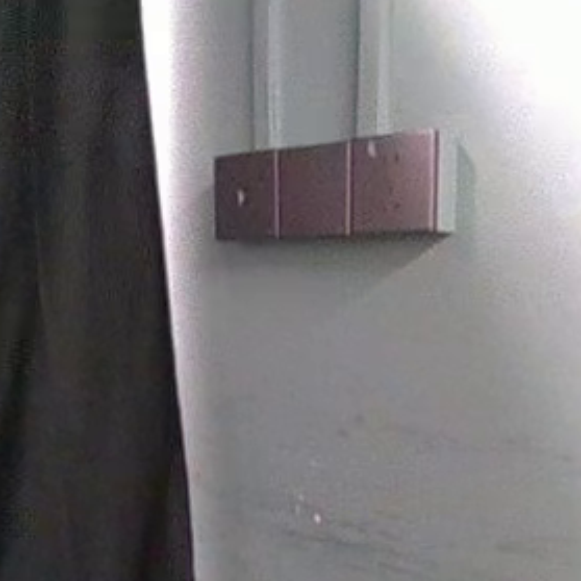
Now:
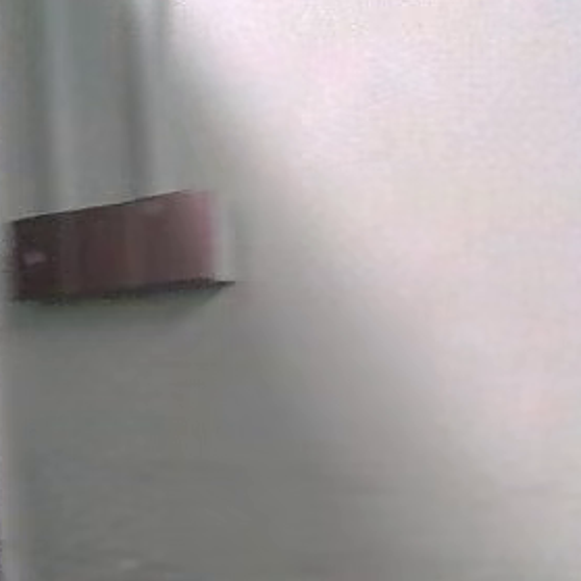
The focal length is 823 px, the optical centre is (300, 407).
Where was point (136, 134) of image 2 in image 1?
[354, 67]
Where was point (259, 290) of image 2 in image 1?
[479, 244]
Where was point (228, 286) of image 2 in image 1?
[444, 237]
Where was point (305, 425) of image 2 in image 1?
[520, 394]
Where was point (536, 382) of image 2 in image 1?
out of view
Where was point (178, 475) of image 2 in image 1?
[376, 433]
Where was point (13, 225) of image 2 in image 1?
[221, 161]
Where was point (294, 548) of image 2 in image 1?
[497, 522]
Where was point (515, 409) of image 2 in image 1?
out of view
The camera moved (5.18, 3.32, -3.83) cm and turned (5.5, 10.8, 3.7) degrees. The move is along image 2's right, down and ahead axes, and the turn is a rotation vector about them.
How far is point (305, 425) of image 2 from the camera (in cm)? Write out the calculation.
Same point in image 1: (520, 394)
Lens distortion: small
Corrected for the turn = (520, 394) rotated by (-5.5, -10.8, -3.7) degrees = (362, 464)
Disparity in x = 362 − 305 = 57 px
Pixels from centre = 362 − 300 = 62 px
Depth = (focal length × move right − pixels from centre × move ahead) / disparity = (823 × 5.18 − 62 × (-3.83)) / 57 = (4263.14 − (-237.46)) / 57 = 4500.6 / 57 = 79.0 cm
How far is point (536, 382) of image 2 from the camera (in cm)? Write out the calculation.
Same point in image 1: out of view, so can't triangulate
Depth ≈ 67.6 cm
